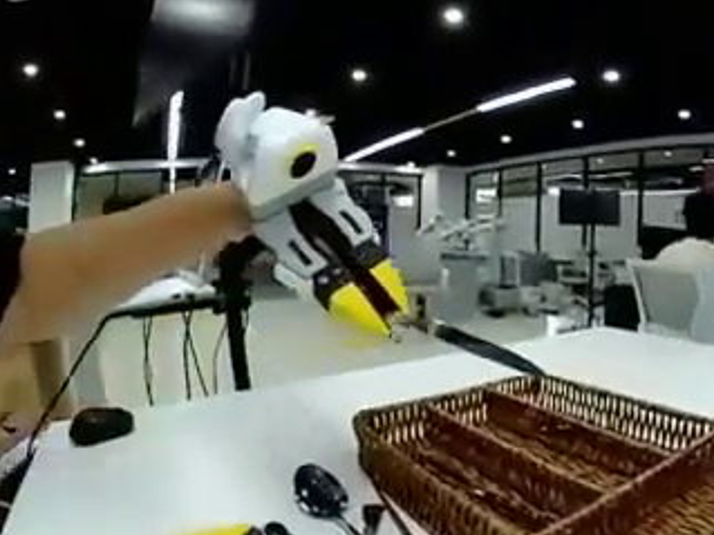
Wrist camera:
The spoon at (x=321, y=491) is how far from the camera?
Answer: Approximately 36.6cm
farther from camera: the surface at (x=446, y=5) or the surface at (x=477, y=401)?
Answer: The surface at (x=446, y=5)
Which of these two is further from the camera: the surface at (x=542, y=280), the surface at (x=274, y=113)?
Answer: The surface at (x=542, y=280)
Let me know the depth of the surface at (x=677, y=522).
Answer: Approximately 24.6cm
